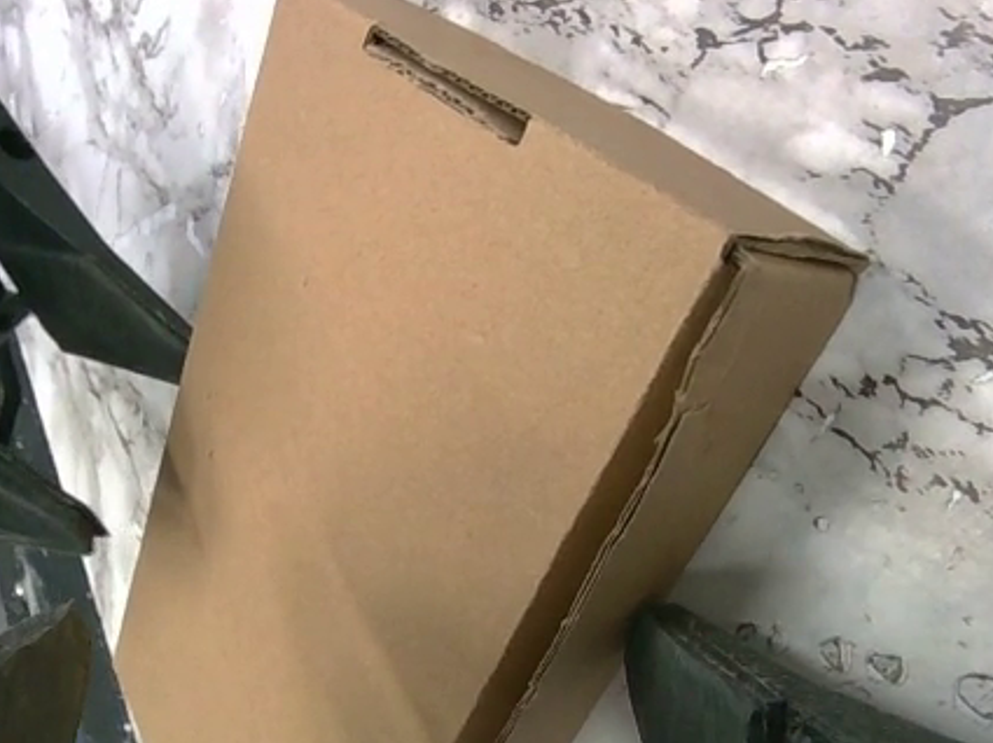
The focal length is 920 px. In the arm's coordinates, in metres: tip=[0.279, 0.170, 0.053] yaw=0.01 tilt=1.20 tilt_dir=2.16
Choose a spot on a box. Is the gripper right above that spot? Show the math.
Box: pixel (505, 339)
Where the gripper would land: (403, 617)
Gap right in the image ≈ 0.028 m
Gap up in the image ≈ 0.042 m
Image right, in the arm's axes = (cos(yaw), sin(yaw)) = (cos(0.01), sin(0.01)) = (1.000, 0.010)
Image up, in the arm's axes = (-sin(yaw), cos(yaw)) = (-0.010, 1.000)
Move = gap right · image right + gap up · image up = 0.028 · (1.000, 0.010) + 0.042 · (-0.010, 1.000) = (0.028, 0.042) m
Target = tip + move = (0.279, 0.170) + (0.028, 0.042) = (0.307, 0.212) m
Length of the move = √(0.028² + 0.042²) = 0.050 m
Lined up (within 0.02 m)? 0.050 ≥ 0.02, so no
